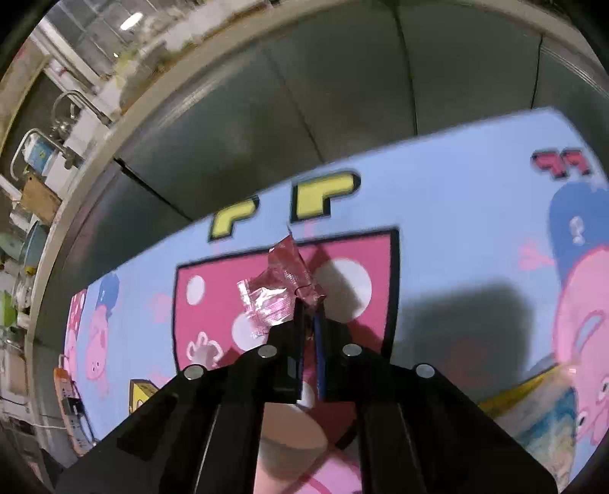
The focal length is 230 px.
Query: Guess how far the surface at (488, 339) is from the lens.
Result: 9.9 centimetres
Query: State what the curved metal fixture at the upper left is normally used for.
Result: It is a faucet, normally used for supplying running water at a sink.
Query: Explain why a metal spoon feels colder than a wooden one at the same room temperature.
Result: Metal conducts heat away from your hand faster than wood does.
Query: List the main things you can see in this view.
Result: In view are a black gripper, a crinkled pink wrapper, a light blue surface printed with cartoon pigs, grey cabinet panels, a sink area with faucets and part of a window.
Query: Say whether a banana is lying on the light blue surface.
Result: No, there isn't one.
